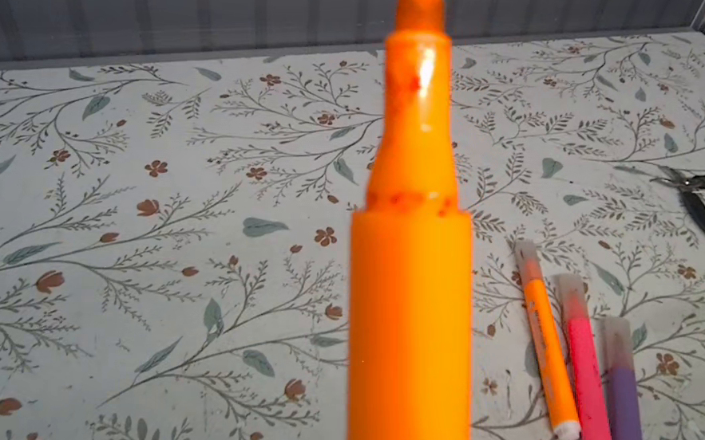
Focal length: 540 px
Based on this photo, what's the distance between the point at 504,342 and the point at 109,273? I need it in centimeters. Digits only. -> 25.4
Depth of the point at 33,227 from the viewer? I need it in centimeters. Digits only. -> 37.9
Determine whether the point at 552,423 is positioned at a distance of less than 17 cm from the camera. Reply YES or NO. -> NO
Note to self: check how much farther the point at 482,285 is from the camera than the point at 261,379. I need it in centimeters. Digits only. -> 5.4
